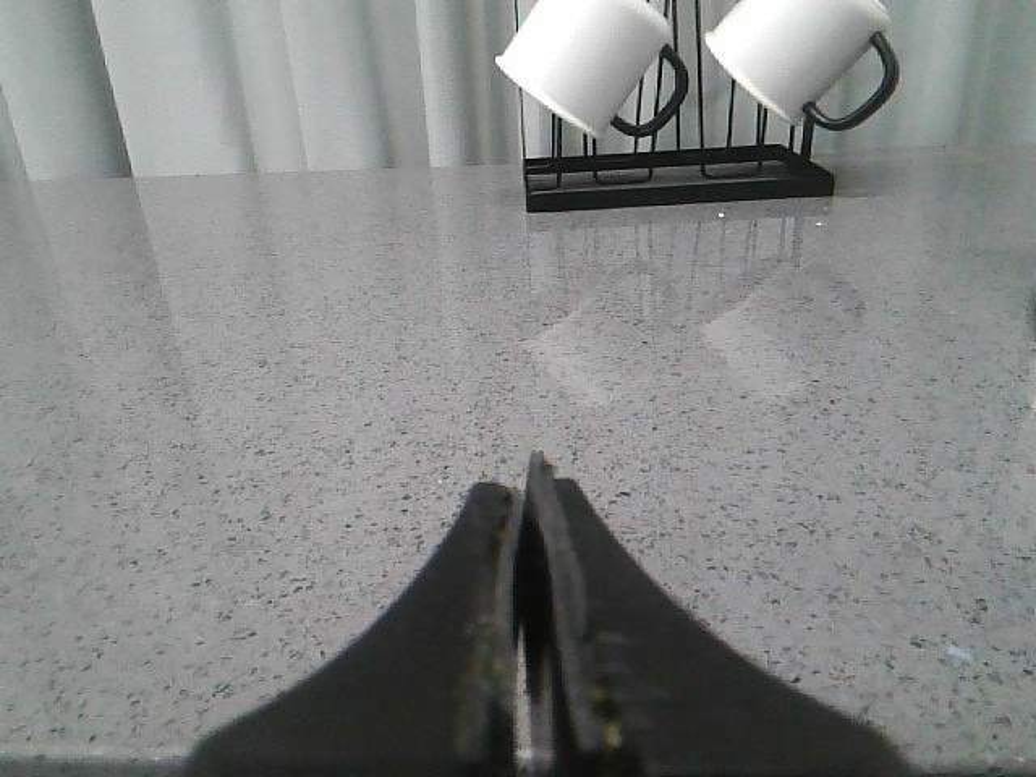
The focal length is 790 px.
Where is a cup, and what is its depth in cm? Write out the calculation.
Pixel: (785, 49)
Endpoints: (722, 65), (897, 65)
Apparent size = 897 − 722 = 175 px
Actual size ≈ 10.9 cm
Distance from the camera = focal length × actual size ÷ apparent size = 790 × 10.9 ÷ 175 = 49.2 cm
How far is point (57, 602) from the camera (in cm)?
22.8
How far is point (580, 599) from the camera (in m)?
0.082
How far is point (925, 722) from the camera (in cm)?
17.8
